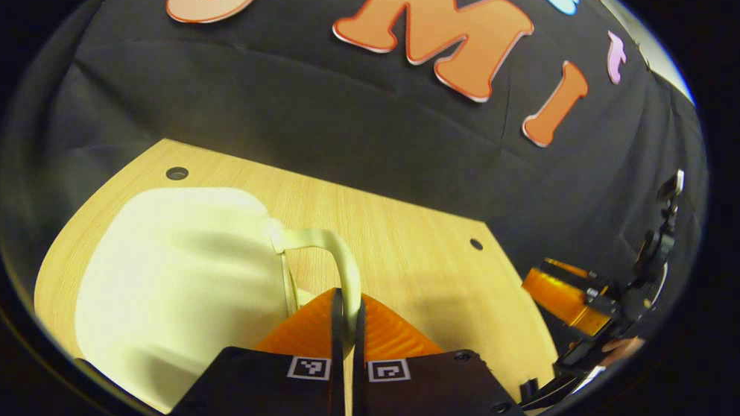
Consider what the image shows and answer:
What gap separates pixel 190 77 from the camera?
1.046 ft

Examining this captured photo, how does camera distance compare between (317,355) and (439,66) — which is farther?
(439,66)

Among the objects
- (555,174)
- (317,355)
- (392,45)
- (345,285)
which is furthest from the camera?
(555,174)

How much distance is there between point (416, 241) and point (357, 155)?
0.948 ft

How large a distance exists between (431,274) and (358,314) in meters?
0.46

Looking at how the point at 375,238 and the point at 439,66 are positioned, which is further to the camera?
the point at 375,238

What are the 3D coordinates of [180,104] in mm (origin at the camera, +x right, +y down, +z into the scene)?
(-427, -260, 365)

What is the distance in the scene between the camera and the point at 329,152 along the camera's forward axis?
53.7cm

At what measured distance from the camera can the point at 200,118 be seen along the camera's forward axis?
16.22 inches

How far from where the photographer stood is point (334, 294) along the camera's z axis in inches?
5.25

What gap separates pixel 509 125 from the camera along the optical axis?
20.49 inches

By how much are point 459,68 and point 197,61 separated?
54.1 cm

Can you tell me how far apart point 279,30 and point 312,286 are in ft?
1.73

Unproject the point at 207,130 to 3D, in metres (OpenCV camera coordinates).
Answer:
(-0.385, -0.205, 0.443)

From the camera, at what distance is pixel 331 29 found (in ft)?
0.99

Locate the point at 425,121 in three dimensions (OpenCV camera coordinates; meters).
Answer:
(0.129, -0.219, 0.495)

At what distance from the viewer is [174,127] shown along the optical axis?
1.351 feet

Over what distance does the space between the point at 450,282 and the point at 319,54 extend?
0.62m

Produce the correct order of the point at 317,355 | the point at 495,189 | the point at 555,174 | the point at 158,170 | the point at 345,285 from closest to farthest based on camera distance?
the point at 317,355, the point at 345,285, the point at 158,170, the point at 555,174, the point at 495,189

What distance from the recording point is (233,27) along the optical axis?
25.5 centimetres

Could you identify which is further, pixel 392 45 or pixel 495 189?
pixel 495 189

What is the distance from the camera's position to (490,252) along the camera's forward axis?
0.70 m

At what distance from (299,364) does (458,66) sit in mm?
545
